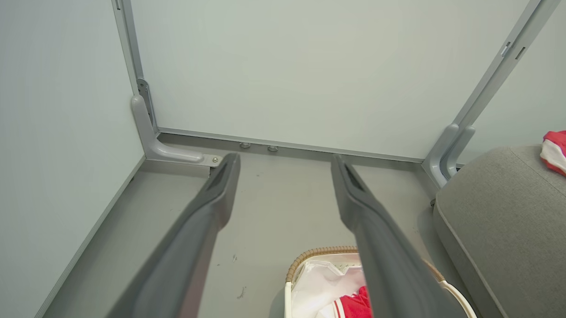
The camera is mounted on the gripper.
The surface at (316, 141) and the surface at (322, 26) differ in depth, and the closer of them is the surface at (322, 26).
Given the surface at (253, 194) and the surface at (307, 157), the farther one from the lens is the surface at (307, 157).
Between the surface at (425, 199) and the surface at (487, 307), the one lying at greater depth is the surface at (425, 199).
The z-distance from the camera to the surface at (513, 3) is 20.9 inches.
